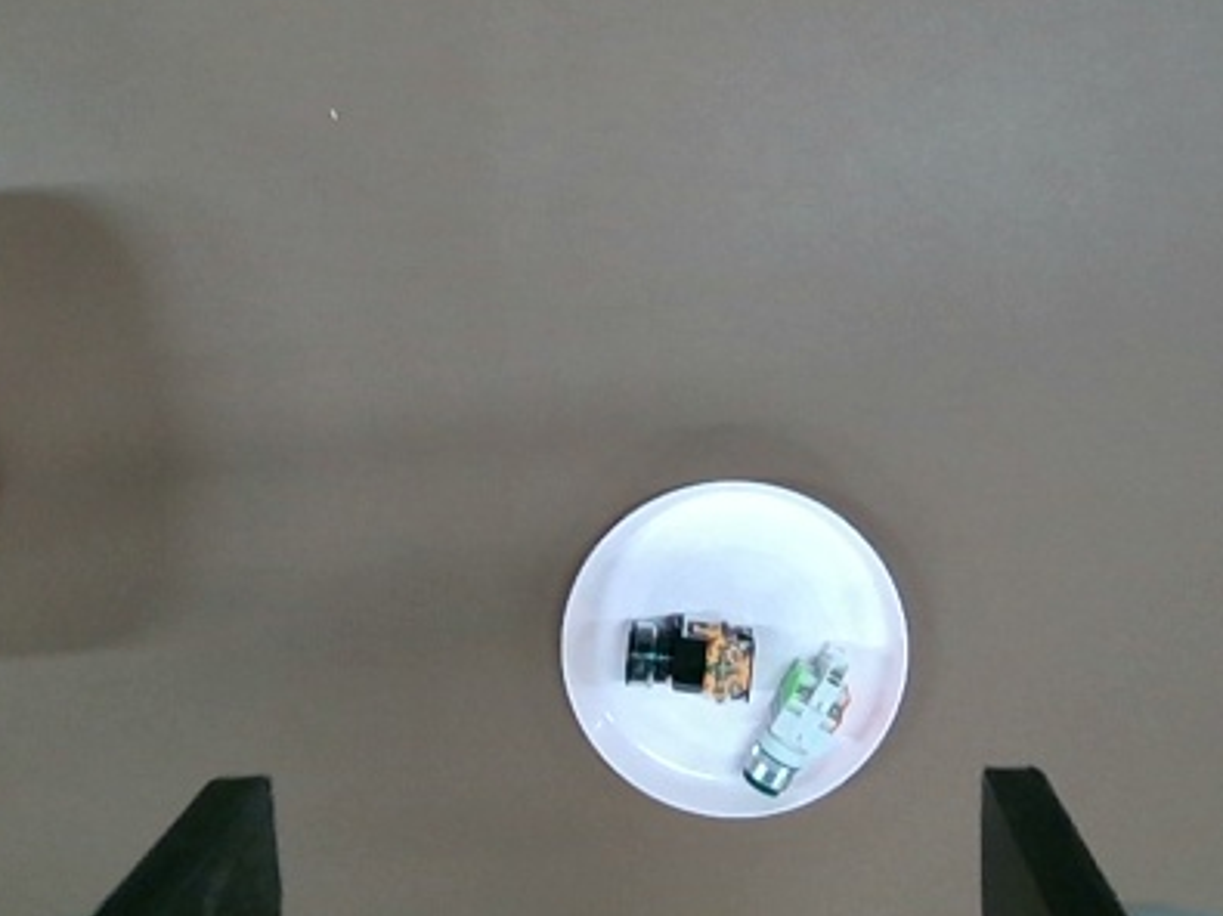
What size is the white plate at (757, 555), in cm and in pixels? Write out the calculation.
Real size ≈ 18.4 cm
Edge pixels: (561, 649), (905, 649)
Apparent size = 905 - 561 = 344 px
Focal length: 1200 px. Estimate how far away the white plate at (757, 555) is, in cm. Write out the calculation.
Distance = focal length × real size / apparent size = 1200 × 18.4 / 344 = 64.2 cm
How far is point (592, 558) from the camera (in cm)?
63.9
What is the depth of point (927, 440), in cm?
64.6
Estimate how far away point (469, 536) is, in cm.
65.9
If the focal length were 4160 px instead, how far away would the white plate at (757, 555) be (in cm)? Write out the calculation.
Distance = focal length × real size / apparent size = 4160 × 18.4 / 344 = 222.5 cm
